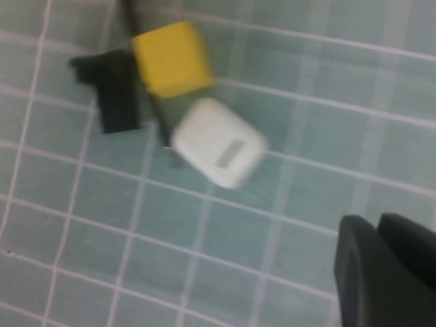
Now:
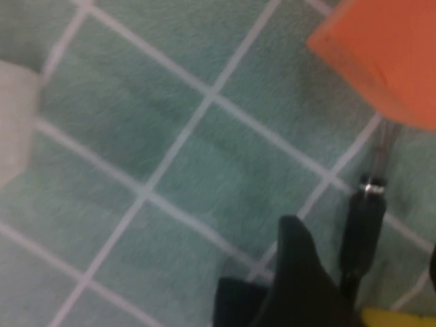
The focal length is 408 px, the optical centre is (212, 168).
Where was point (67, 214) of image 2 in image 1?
[29, 65]
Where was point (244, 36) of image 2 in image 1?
out of view
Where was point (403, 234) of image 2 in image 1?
on the gripper
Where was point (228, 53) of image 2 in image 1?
out of view
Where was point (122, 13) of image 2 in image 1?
out of view
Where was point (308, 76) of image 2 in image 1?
out of view
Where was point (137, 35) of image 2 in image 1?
out of view
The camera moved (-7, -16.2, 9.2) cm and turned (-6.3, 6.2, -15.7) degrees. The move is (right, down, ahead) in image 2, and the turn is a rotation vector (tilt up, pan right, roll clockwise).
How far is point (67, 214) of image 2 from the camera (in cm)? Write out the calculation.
Match in image 1: (29, 65)
Lens distortion: small
With the camera's turn undone = (29, 65) rotated by (6.3, -6.2, 15.7) degrees = (10, -48)
Parallax in y = -48 − 214 = -262 px
Pixels from centre = -48 − 168 = -216 px
Depth = (focal length × move down − pixels from centre × move ahead) / parallax = (408 × (-16.2) − (-216) × 9.2) / (-262) = (-6609.6 − (-1987.2)) / (-262) = -4622.4 / (-262) = 17.6 cm
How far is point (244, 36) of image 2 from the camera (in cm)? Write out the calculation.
Match in image 1: out of view, so can't triangulate
Estimated depth ≈ 17.1 cm
